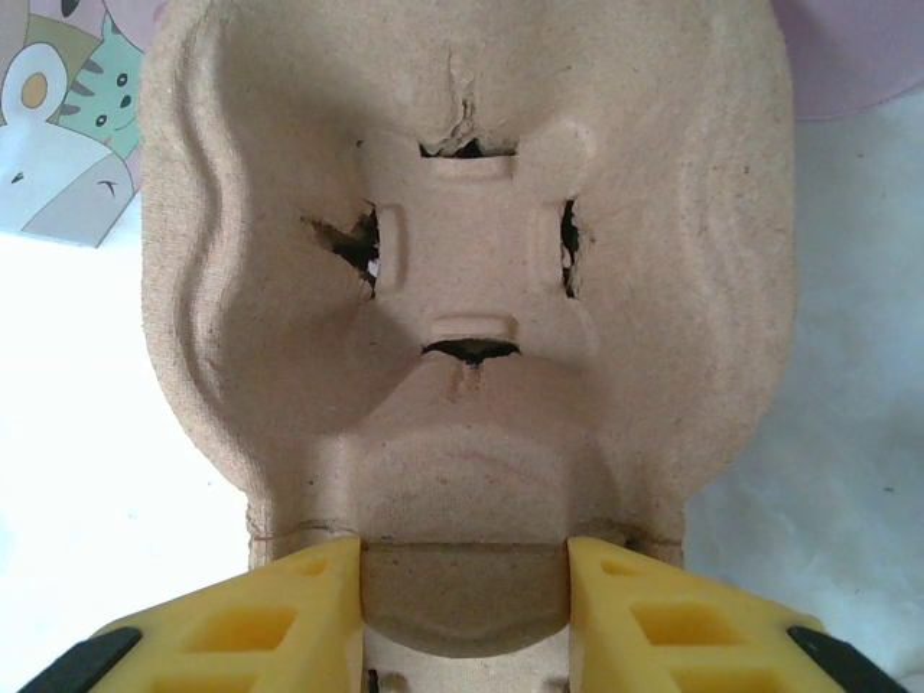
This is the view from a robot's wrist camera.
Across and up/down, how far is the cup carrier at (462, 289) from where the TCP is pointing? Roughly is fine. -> Left by 0 inches; up by 1 inch
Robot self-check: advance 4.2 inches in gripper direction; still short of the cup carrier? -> Nope
